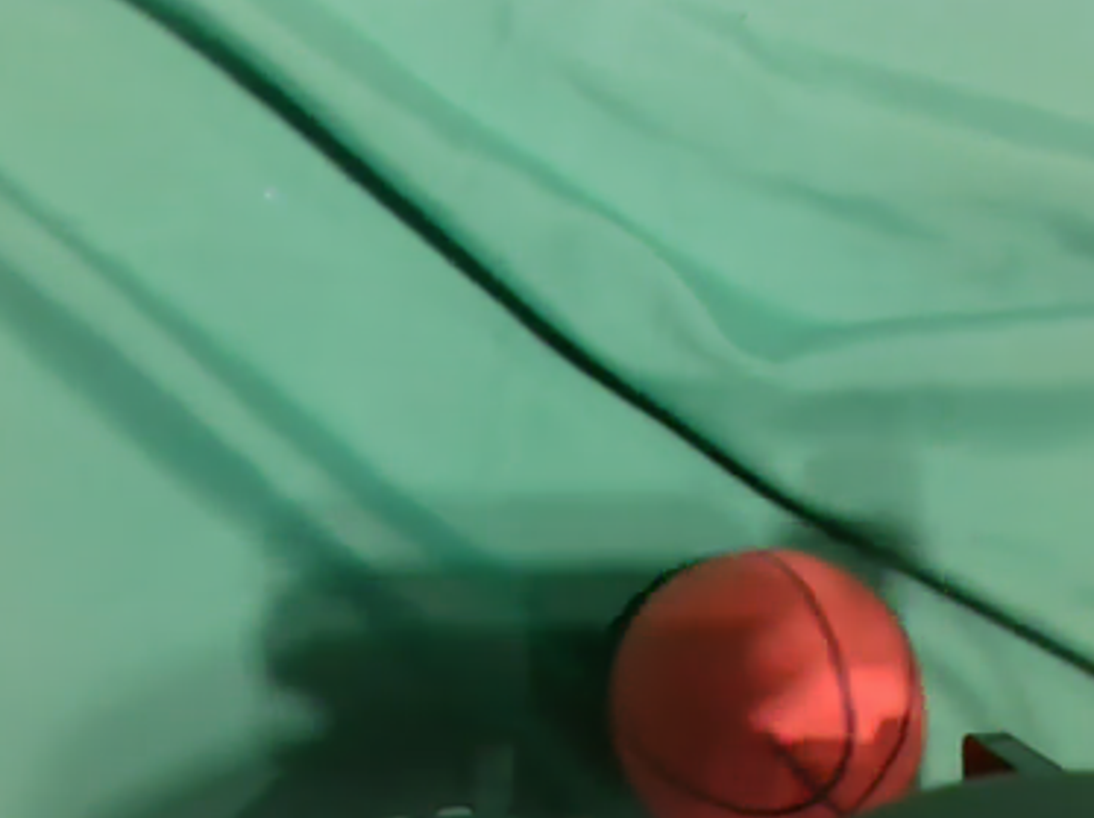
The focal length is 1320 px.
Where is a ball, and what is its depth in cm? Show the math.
Location: (769, 716)
Edge pixels: (621, 760), (902, 633)
Apparent span = √((902 - 621)² + (760 - 633)²) = 308 px
Physical span ≈ 5.7 cm
Distance = focal length · physical span / apparent span = 1320 · 5.7 / 308 = 24.4 cm
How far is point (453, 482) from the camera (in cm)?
27.3
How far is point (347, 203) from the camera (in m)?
0.266
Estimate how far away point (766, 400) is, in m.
0.268
